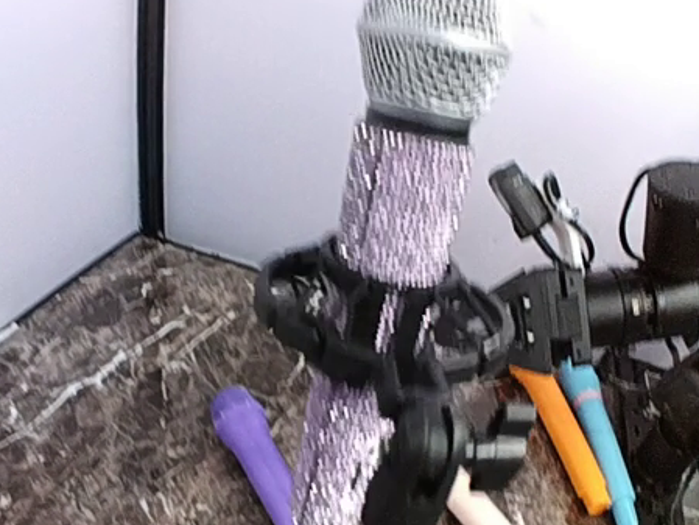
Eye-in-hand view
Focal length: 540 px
Relative to the camera, the microphone located at 399,240 sits at a depth of 17.0 centimeters.
The camera is separated from the surface at 663,250 by 30.9 centimeters.
The camera sees the surface at 95,505 at a depth of 37.9 centimeters.
